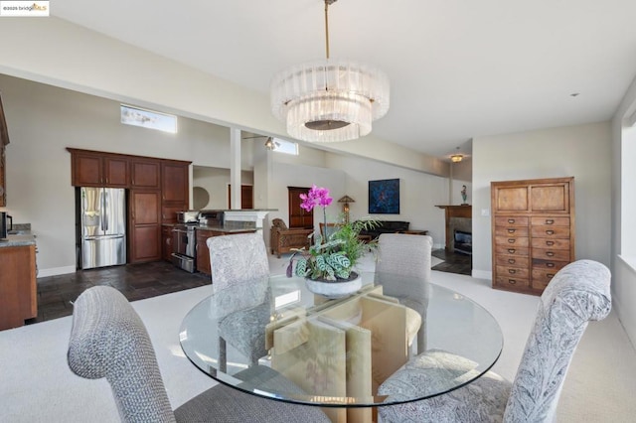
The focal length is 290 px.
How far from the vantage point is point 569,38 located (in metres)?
2.06

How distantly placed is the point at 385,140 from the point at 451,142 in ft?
4.13

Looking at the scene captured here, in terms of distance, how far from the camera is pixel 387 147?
5.21 metres

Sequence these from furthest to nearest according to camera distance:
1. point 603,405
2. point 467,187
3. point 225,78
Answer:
point 467,187 > point 225,78 > point 603,405

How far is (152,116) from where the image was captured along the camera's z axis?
6.43 meters

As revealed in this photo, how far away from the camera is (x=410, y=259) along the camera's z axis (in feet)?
8.49

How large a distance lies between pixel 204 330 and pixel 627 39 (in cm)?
338

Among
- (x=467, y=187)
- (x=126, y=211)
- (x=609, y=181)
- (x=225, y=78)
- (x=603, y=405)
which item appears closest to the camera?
(x=603, y=405)

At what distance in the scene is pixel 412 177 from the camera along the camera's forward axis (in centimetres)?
888

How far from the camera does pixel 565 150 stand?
4238 millimetres

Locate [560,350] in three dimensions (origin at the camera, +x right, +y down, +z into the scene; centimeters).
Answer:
(66, 37, 79)

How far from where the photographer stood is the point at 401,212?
9.12 meters

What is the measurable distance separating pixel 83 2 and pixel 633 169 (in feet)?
16.4

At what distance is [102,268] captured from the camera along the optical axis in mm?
5516

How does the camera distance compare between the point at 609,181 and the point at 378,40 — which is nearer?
the point at 378,40

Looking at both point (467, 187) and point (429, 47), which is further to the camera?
point (467, 187)

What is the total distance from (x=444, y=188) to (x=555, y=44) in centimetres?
659

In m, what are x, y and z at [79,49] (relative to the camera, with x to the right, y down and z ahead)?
(-1.63, -1.11, 1.99)

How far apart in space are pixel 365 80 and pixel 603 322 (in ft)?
11.7

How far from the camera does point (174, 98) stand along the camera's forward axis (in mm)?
2443

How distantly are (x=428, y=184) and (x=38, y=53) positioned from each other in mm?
8433

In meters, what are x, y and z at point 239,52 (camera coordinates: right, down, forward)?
(-0.61, -1.25, 2.29)

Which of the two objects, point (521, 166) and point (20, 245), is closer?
point (20, 245)
